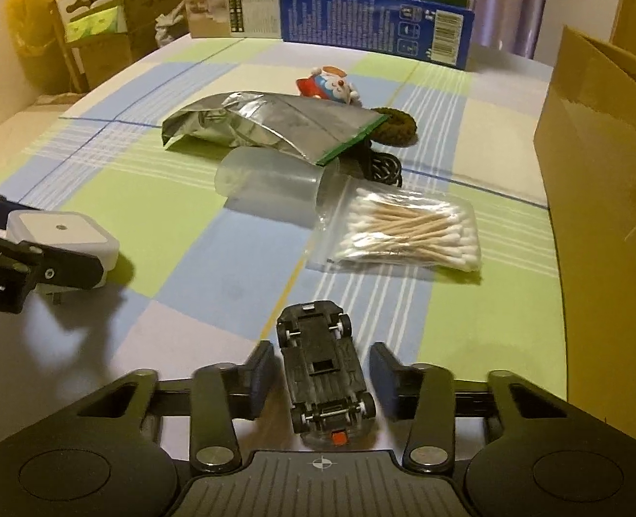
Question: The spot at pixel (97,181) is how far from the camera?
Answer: About 273 millimeters from the camera.

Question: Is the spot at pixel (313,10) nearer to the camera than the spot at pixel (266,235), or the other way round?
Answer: The spot at pixel (266,235).

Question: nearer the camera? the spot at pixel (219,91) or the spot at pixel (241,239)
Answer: That's the spot at pixel (241,239).

